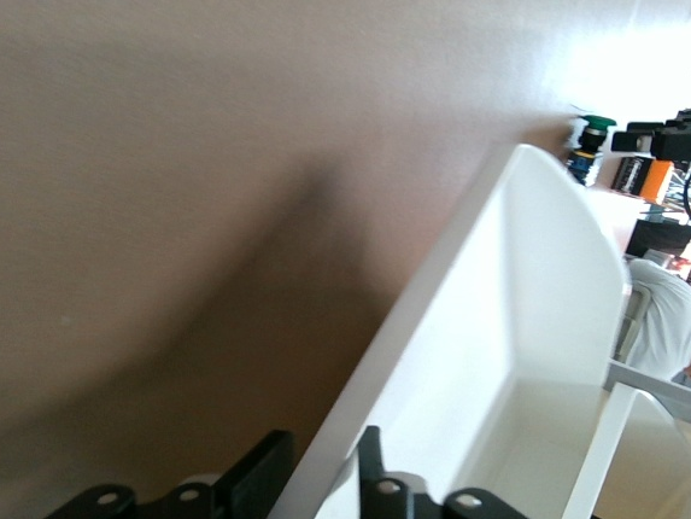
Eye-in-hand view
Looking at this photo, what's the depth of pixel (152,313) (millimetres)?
186 mm
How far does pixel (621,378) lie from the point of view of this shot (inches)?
12.4 in
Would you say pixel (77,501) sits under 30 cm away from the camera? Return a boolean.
true
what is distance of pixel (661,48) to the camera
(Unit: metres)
0.812 m
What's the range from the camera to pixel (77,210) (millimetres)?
152 mm
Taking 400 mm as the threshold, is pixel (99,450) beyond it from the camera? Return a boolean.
false
